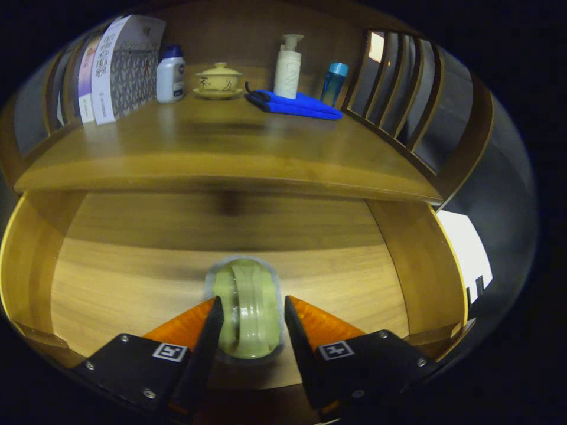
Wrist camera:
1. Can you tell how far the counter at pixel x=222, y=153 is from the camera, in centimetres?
14.0 centimetres from the camera.
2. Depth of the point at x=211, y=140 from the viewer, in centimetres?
Approximately 15.2 centimetres.
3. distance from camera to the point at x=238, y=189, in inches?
It's about 5.1 inches away.
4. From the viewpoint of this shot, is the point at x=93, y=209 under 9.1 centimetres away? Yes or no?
No
